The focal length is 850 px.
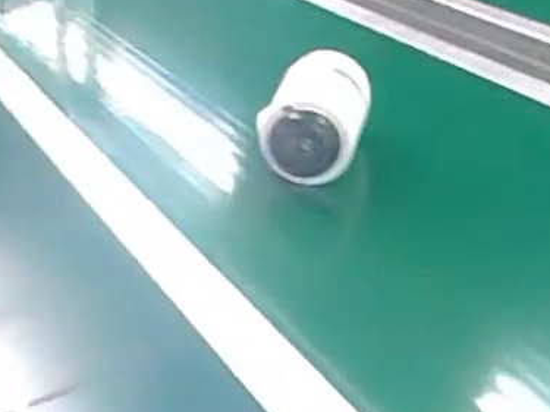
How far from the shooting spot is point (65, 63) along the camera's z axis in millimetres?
2138

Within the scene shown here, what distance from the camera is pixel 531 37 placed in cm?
91.9

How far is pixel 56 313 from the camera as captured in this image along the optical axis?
759mm

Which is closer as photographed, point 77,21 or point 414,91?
point 414,91

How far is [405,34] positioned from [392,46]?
0.088 feet

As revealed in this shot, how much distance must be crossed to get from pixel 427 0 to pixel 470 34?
0.128m

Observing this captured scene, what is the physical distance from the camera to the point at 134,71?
80.03 inches

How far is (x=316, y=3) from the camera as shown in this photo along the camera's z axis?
120.7 cm

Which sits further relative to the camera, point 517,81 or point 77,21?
point 77,21

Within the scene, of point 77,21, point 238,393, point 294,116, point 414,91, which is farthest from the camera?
point 77,21

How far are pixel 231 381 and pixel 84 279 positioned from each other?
0.260 metres

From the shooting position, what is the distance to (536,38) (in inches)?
35.56

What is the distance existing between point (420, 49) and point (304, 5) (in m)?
0.354

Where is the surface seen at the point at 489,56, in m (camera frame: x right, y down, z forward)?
(0.237, -0.166, 0.945)

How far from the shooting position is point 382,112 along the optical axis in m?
1.090

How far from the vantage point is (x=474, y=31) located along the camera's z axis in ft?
3.268

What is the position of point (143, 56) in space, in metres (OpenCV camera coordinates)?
(-0.305, -0.345, 1.967)

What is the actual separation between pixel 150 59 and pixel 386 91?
101.2 cm

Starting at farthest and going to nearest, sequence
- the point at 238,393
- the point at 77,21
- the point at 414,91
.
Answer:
the point at 77,21 > the point at 414,91 > the point at 238,393

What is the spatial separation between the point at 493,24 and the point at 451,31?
8.5cm

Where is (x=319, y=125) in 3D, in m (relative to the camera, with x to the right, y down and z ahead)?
(0.035, -0.064, 0.671)

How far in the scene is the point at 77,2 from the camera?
2.089m
